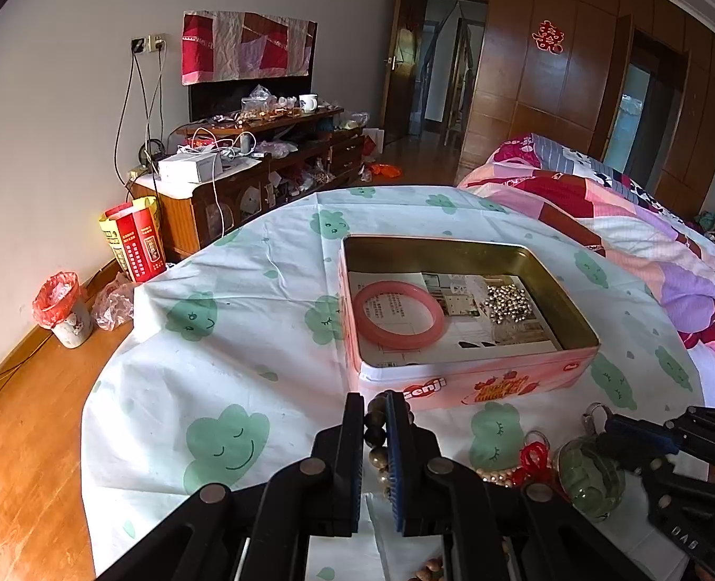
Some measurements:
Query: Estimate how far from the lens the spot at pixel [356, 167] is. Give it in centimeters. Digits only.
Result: 209.5
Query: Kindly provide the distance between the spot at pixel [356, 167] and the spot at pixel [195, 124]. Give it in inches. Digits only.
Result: 45.7
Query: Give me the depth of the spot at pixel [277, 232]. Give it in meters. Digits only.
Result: 0.348
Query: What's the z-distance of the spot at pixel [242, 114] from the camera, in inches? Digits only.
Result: 48.7
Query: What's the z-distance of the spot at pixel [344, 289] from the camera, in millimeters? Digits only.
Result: 225
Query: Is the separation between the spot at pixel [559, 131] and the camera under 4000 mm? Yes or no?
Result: Yes.
